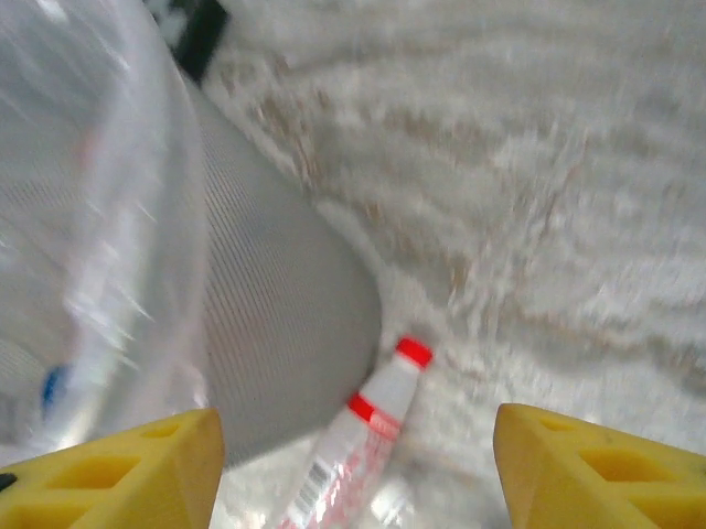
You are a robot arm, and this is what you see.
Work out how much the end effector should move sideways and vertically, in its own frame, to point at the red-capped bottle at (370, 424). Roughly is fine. Aligning the claw with the red-capped bottle at (370, 424) in the end effector's frame takes 11 millimetres to the right and 173 millimetres down.
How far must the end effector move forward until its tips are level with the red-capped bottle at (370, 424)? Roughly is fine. Around 170 millimetres to go.
